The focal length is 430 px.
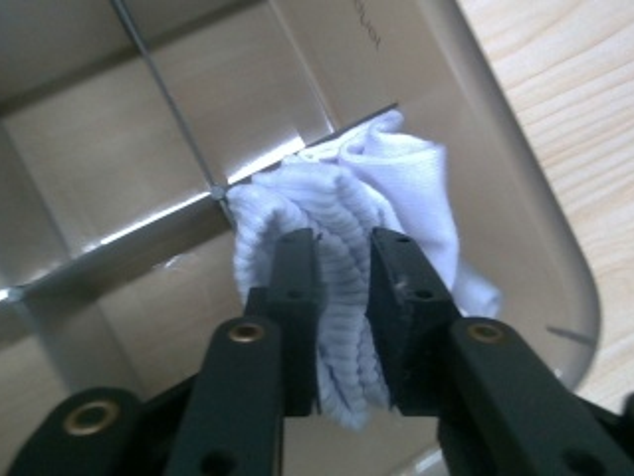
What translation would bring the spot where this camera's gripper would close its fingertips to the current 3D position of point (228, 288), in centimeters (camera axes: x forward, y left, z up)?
(5.1, 3.9, -1.2)

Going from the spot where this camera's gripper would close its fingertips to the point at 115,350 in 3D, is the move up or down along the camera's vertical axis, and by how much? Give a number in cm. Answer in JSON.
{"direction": "down", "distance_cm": 3.3}

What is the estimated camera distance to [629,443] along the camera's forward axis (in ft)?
0.186

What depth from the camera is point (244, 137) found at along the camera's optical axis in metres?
0.168

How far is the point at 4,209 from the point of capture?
0.124 meters

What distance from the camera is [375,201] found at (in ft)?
0.312

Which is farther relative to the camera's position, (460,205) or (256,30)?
(256,30)

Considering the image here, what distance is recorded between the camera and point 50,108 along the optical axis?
156 mm

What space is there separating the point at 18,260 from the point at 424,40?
4.87 inches

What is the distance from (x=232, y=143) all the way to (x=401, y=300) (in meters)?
0.114

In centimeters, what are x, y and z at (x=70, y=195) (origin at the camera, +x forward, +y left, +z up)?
(15.6, 9.2, 1.6)

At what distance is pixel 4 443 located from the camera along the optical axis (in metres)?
0.149

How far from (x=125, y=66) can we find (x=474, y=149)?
5.19 inches

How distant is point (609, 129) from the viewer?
0.196 metres

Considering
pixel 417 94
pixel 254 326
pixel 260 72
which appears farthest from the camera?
pixel 260 72

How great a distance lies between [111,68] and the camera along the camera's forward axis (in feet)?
0.524

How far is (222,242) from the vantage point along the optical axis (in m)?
0.165

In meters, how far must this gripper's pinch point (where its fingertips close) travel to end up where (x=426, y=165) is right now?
0.034

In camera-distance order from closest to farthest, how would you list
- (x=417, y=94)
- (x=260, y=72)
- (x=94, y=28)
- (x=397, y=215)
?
1. (x=397, y=215)
2. (x=417, y=94)
3. (x=94, y=28)
4. (x=260, y=72)

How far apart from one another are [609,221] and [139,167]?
201mm

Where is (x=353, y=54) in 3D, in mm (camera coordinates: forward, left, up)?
(137, -12, 58)

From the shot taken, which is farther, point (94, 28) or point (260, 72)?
point (260, 72)

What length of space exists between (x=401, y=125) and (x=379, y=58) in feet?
0.067

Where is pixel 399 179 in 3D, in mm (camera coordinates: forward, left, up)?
(107, -20, 14)

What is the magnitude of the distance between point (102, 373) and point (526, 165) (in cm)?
13.3

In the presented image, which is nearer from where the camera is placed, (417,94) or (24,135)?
(417,94)

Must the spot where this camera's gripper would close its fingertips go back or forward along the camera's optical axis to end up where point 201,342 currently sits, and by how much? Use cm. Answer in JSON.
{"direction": "forward", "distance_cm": 4.9}
